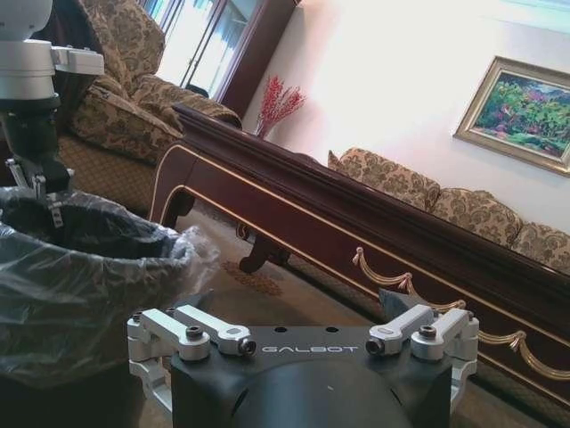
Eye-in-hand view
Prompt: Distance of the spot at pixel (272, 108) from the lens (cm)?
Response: 305.3 centimetres

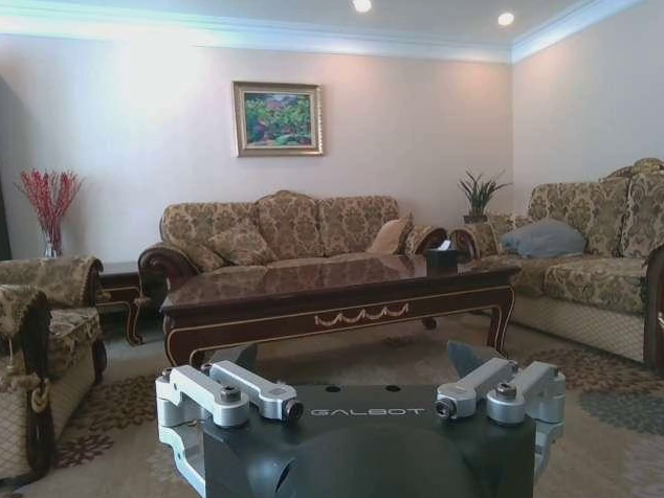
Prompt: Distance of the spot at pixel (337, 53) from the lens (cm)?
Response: 382.8 centimetres

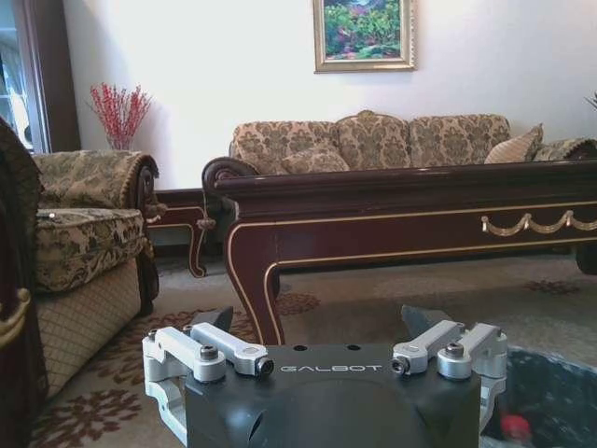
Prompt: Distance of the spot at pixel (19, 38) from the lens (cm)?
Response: 223.4 centimetres

